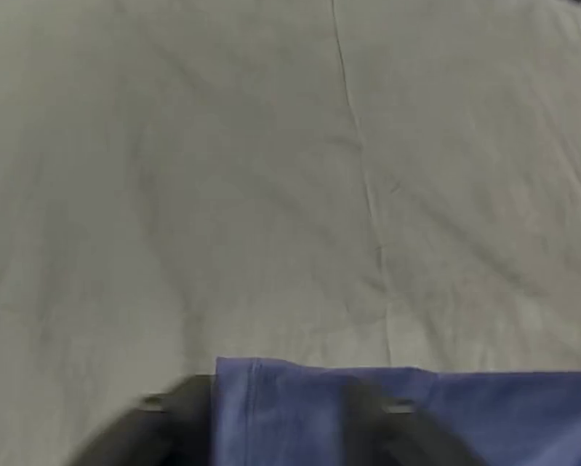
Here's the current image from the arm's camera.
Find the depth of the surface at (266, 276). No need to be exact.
21 centimetres
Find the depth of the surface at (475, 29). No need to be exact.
44 centimetres
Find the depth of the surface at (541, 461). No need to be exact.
16 centimetres
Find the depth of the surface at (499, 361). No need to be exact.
20 centimetres
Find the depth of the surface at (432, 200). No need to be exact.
26 centimetres
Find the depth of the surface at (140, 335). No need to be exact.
18 centimetres
